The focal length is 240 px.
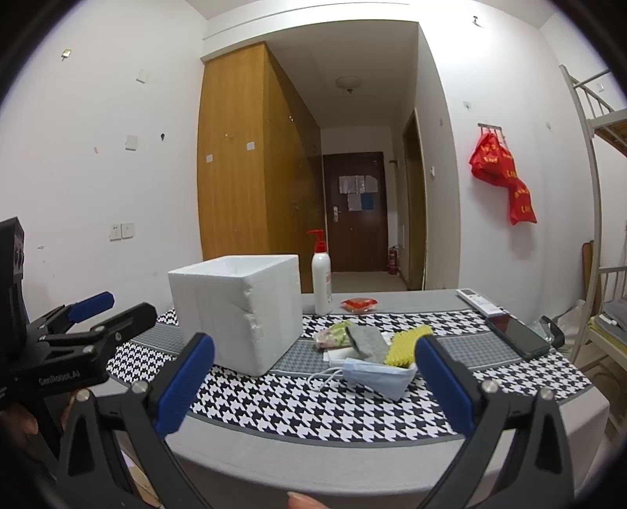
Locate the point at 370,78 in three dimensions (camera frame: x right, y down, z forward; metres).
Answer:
(0.624, -2.098, 2.018)

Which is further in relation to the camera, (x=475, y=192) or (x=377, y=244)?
(x=377, y=244)

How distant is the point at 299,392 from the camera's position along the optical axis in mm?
298

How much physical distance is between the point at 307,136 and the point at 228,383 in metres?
3.17

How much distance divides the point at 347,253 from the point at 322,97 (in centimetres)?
254.9

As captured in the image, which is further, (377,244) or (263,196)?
(377,244)

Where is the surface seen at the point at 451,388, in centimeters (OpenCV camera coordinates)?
(5.2, 4.6, 7.1)

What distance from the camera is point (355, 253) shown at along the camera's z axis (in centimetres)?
408.0

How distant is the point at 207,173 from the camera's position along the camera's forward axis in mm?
1625

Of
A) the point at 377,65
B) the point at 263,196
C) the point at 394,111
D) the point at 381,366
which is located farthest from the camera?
the point at 394,111

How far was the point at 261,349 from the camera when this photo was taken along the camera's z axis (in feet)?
1.08

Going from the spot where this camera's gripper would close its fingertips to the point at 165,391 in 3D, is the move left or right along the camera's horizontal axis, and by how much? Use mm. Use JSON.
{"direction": "left", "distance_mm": 53}

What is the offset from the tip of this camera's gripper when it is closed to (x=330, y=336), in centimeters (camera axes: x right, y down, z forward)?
(2.7, 8.3, 26.8)

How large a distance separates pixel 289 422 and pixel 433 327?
347 mm

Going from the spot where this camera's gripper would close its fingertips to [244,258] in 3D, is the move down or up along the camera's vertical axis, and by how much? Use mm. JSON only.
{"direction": "up", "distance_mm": 53}

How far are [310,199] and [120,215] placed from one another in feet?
7.58

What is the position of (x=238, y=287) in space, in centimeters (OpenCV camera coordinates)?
(-10.0, 2.9, 30.5)

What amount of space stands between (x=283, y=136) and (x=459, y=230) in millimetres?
1613

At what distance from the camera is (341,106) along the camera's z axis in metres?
2.86

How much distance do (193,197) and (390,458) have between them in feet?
6.27

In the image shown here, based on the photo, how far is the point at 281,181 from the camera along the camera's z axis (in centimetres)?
189.5

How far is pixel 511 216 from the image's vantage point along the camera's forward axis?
3.669ft

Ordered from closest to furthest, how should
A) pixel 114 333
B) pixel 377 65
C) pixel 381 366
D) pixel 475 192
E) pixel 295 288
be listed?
pixel 114 333
pixel 381 366
pixel 295 288
pixel 475 192
pixel 377 65

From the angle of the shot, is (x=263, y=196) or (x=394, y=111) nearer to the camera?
(x=263, y=196)

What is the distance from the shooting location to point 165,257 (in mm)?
1362

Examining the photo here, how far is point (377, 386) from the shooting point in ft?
0.89

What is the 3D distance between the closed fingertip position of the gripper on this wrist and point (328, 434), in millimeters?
177
